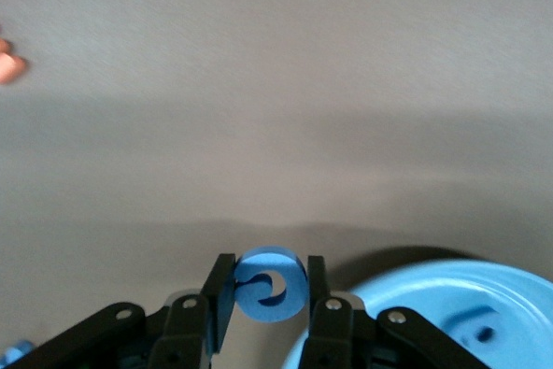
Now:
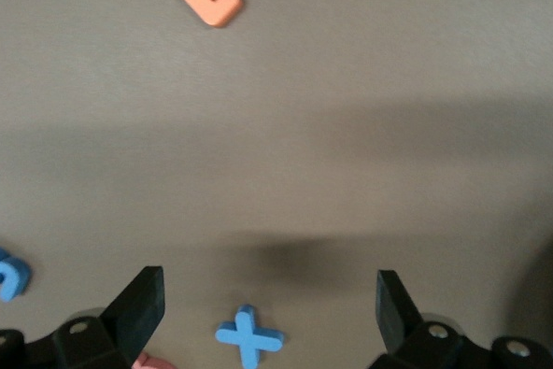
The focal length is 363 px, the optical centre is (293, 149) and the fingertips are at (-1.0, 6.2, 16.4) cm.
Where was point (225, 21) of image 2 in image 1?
[4, 80]
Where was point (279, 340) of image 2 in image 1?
out of view
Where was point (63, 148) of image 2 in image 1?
out of view
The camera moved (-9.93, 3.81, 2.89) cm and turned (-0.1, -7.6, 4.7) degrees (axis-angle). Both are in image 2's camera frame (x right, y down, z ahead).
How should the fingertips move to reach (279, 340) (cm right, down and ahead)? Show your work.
Same point in image 1: out of view, so can't triangulate
Estimated depth ≈ 20.4 cm
Right of the camera = (x − centre x) × depth ÷ focal length = (279 − 293) × 20.4 ÷ 363 = -0.8 cm
Down from the camera = (y − centre y) × depth ÷ focal length = (340 − 149) × 20.4 ÷ 363 = 10.7 cm
Offset = (right, down, depth) − fingertips = (-0.8, 10.7, 20.4) − (-1.0, 6.2, 16.4) = (0.2, 4.5, 4.0) cm
Would closing now pinch that exact spot? no
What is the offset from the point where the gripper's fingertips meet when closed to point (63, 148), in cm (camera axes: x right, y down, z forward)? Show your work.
Same point in image 1: out of view, so can't triangulate
Estimated depth ≈ 20.5 cm
Right of the camera = (x − centre x) × depth ÷ focal length = (63 − 293) × 20.5 ÷ 363 = -13.0 cm
Down from the camera = (y − centre y) × depth ÷ focal length = (148 − 149) × 20.5 ÷ 363 = -0.1 cm
Offset = (right, down, depth) − fingertips = (-13.0, -0.1, 20.5) − (-1.0, 6.2, 16.4) = (-12.0, -6.3, 4.1) cm
Would closing now pinch that exact spot? no
